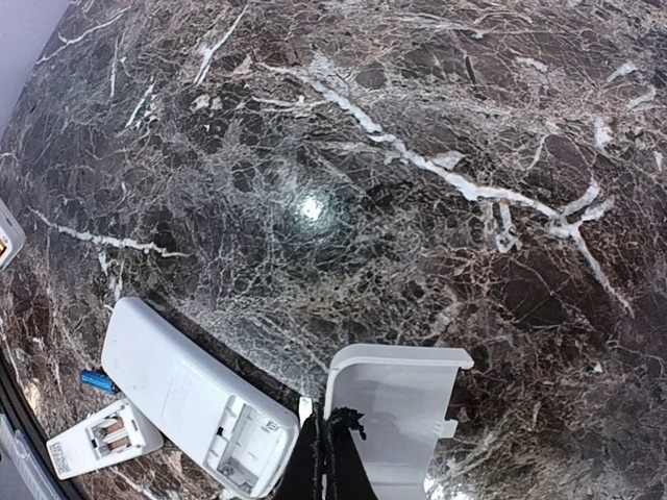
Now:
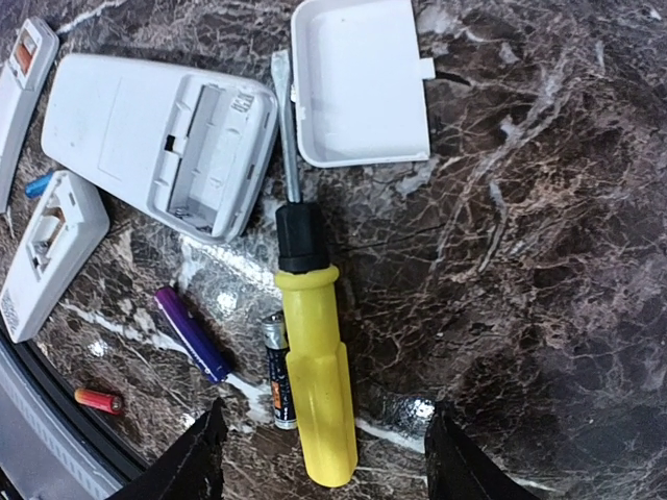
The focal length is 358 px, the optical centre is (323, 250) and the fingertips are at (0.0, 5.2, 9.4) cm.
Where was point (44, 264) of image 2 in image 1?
[101, 446]
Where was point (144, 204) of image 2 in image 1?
[200, 463]
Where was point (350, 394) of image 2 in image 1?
out of view
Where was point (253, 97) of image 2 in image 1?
[282, 429]
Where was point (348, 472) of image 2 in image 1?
out of view
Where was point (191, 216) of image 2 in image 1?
[233, 471]
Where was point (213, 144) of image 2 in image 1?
[250, 432]
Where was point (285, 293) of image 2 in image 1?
out of view
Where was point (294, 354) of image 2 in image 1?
out of view
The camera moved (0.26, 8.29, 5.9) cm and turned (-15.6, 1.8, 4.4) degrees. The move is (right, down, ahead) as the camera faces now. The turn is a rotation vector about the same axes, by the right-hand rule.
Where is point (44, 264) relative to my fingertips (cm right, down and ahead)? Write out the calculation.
Match in image 1: (101, 446)
Lens distortion: too large to triangulate
Depth ~ 15.3 cm
Right of the camera ~ -15.2 cm
Down from the camera ~ 0.7 cm
Offset = (right, down, depth) - fingertips = (-15.2, 0.7, 15.3) - (0.0, 5.2, 9.4) = (-15.2, -4.5, 5.9) cm
Between the fingers? no
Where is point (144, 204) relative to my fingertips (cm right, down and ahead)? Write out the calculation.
Match in image 1: (200, 463)
Lens distortion: too large to triangulate
Depth ~ 11.3 cm
Right of the camera ~ -6.2 cm
Down from the camera ~ -1.6 cm
Offset = (right, down, depth) - fingertips = (-6.2, -1.6, 11.3) - (0.0, 5.2, 9.4) = (-6.2, -6.8, 1.9) cm
Between the fingers? no
